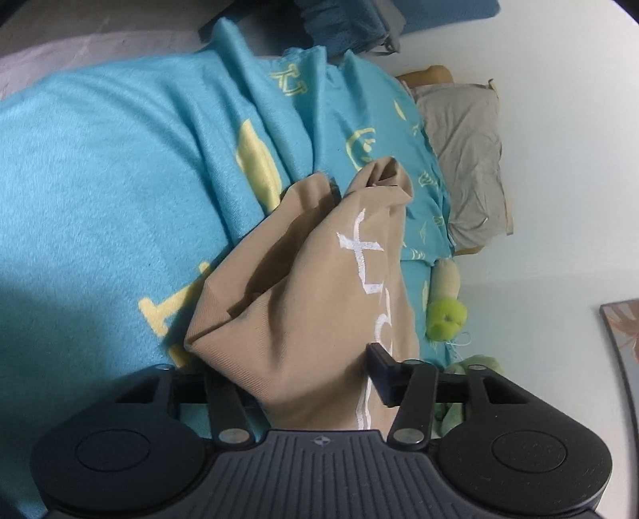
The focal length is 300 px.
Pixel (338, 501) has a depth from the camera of 0.04 m.
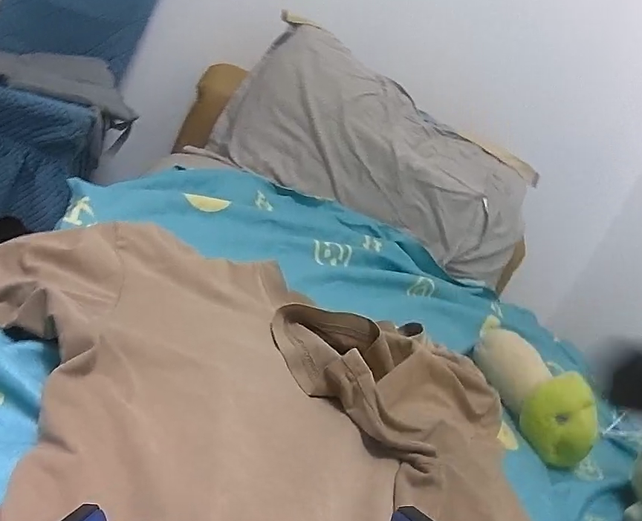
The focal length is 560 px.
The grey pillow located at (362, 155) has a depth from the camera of 1.09 m.
